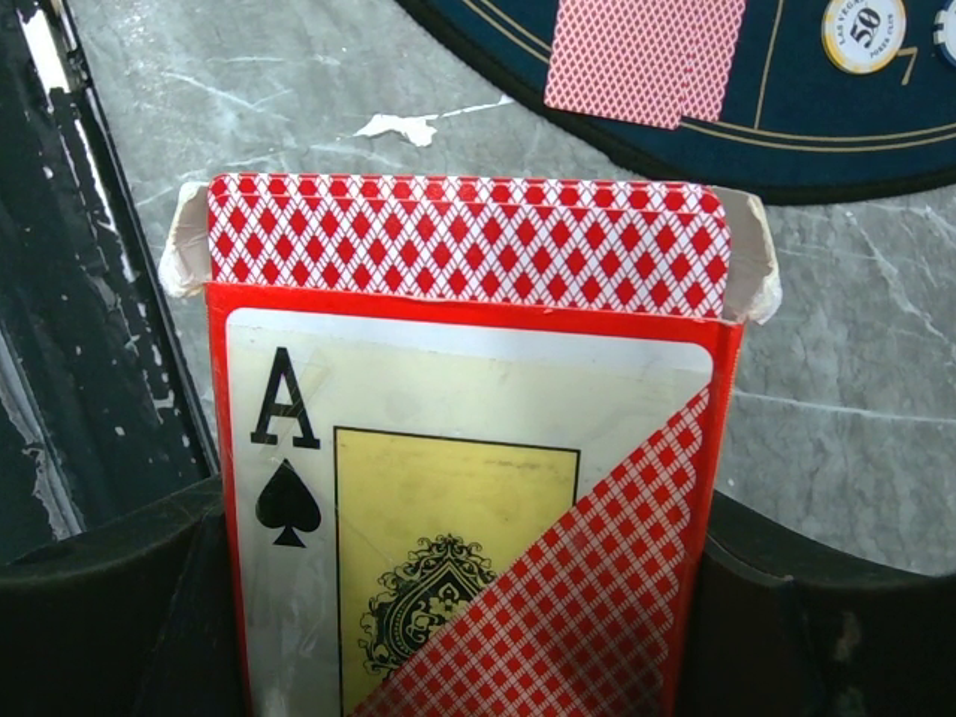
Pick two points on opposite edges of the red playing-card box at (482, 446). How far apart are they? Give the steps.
Physical size ≈ 6.3 cm
Opposite edges: (222, 443), (718, 450)
Apparent size = √((718 − 222)² + (450 − 443)²) = 496 px
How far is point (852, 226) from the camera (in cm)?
32.1
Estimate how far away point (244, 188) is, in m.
0.078
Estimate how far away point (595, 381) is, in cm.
7.6
